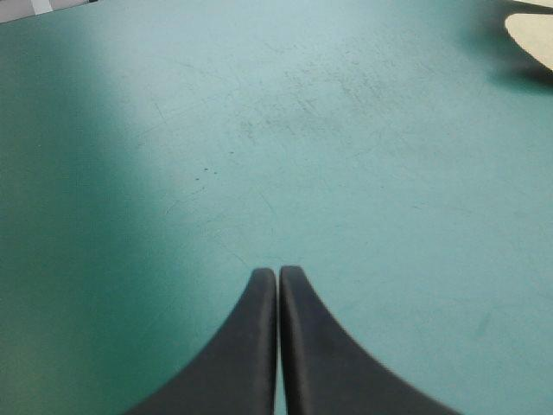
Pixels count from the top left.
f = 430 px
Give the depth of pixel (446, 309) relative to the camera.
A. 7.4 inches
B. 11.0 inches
B
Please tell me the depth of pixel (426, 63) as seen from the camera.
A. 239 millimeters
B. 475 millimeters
B
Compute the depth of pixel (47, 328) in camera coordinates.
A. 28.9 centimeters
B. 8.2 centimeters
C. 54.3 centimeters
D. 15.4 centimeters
A
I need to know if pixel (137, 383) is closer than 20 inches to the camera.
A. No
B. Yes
B
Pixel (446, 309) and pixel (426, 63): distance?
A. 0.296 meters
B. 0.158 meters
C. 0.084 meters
A
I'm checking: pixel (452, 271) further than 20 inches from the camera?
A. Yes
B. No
B
